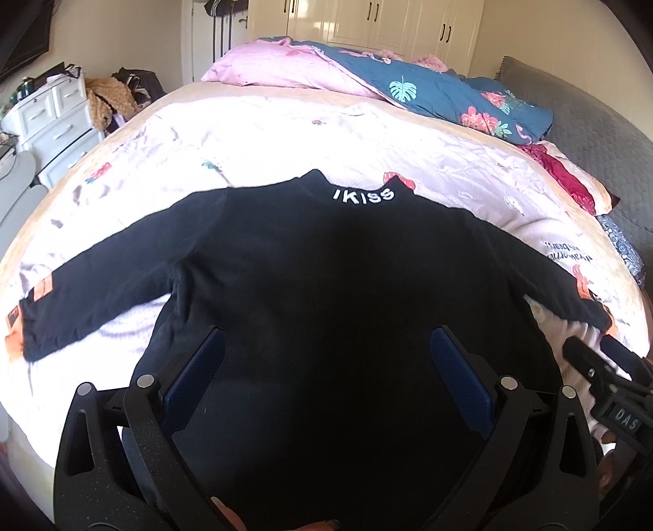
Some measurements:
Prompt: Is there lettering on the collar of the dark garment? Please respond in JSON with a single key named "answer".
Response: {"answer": "yes"}

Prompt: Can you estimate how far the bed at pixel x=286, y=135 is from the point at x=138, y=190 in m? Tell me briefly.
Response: Roughly 0.305 m.

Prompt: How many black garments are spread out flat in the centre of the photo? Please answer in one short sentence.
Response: There is one black garment spread out in the centre.

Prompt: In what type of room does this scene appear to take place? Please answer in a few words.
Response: A bedroom.

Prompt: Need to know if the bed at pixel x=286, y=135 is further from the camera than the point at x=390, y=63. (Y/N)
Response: N.

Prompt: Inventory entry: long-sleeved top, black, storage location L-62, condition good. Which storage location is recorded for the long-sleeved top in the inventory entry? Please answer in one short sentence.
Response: The recorded storage location is L-62.

